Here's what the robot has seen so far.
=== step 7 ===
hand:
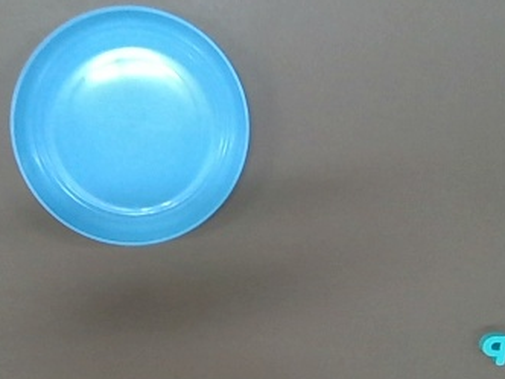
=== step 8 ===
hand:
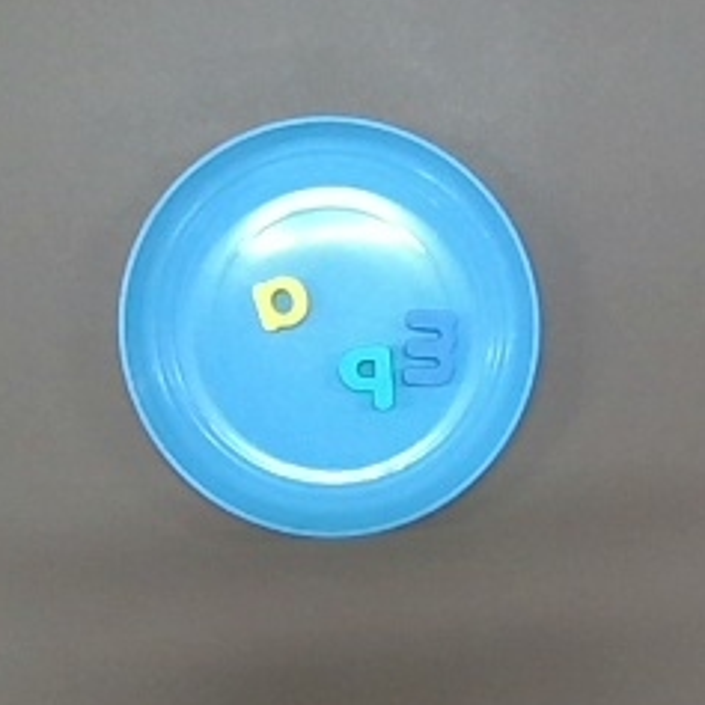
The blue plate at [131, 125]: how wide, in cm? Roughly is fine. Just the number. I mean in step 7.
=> 20
